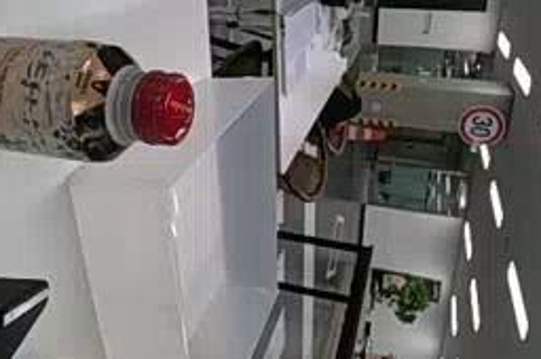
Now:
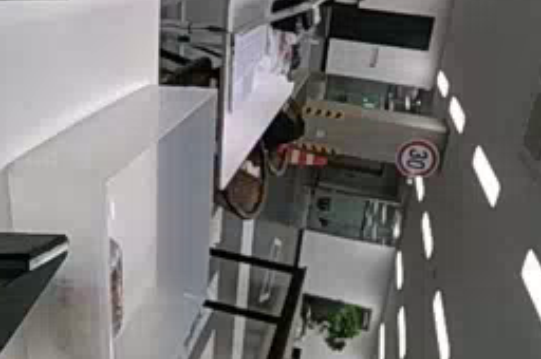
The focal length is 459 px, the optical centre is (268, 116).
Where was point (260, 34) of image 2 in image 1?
[310, 13]
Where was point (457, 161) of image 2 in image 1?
[525, 126]
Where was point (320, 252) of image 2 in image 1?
[383, 226]
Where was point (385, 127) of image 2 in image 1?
[444, 96]
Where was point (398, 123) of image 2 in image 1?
[458, 90]
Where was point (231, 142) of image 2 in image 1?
[288, 126]
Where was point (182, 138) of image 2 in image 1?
[241, 131]
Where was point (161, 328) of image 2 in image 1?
[235, 323]
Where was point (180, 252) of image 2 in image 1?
[248, 245]
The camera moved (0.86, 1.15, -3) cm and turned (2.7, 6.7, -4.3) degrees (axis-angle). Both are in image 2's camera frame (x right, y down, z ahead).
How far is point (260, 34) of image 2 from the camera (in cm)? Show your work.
Same point in image 1: (310, 13)
Lens distortion: small
Corrected for the turn = (310, 13) rotated by (-2.7, -6.7, 4.3) degrees = (263, 37)
Disparity in x = 263 − 260 = 3 px, too small to triangulate
Estimated depth ≈ 155.2 cm
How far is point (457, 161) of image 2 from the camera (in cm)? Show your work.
Same point in image 1: (525, 126)
Lens distortion: small
Corrected for the turn = (525, 126) rotated by (-2.7, -6.7, 4.3) degrees = (457, 163)
Disparity in y = 163 − 161 = 2 px, too small to triangulate
Estimated depth ≈ 718.0 cm
